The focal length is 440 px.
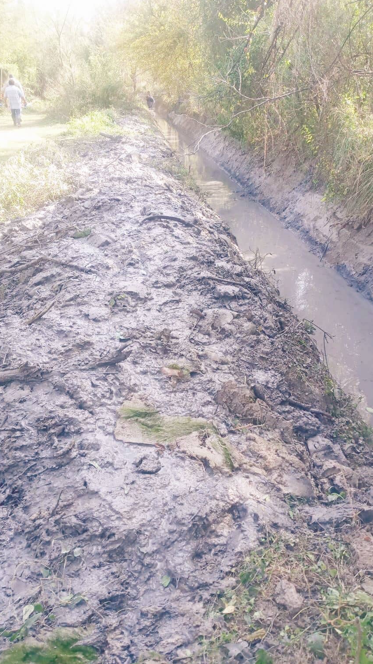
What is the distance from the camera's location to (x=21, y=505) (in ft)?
9.48

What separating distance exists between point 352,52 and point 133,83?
51.1 ft

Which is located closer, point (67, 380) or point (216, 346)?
point (67, 380)

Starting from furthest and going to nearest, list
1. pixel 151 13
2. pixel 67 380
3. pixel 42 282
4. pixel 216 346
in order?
1. pixel 151 13
2. pixel 42 282
3. pixel 216 346
4. pixel 67 380

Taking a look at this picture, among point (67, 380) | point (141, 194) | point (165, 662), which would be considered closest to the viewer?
point (165, 662)

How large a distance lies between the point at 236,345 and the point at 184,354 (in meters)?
0.64

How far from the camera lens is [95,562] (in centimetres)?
253

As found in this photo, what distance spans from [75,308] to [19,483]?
7.54 feet

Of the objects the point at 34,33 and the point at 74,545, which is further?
the point at 34,33

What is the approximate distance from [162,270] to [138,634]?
439cm

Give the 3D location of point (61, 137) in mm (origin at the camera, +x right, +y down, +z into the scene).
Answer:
(-3643, -5650, 12776)

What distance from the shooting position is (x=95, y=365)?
4.00 meters

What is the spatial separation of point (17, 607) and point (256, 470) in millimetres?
1688

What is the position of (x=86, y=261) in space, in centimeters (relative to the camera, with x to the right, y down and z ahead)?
(-135, -95, 594)

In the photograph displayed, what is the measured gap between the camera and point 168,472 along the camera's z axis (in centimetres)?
302

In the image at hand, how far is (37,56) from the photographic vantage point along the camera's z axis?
22.6 metres

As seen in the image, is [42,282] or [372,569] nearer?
[372,569]

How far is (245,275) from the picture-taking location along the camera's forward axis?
20.0 ft

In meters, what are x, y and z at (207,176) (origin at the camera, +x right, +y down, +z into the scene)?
(0.66, -4.90, 13.86)

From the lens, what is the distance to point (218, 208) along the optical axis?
36.1 ft

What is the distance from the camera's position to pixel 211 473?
9.93ft

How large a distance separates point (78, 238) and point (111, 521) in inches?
191

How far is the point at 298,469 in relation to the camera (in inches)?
130
